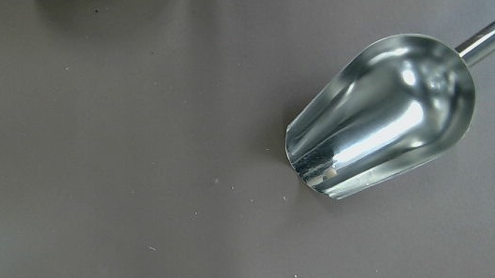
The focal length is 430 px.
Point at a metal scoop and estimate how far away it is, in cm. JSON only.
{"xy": [398, 107], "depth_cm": 33.2}
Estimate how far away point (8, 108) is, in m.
0.39
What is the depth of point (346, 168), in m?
0.34
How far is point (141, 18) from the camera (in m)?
0.39
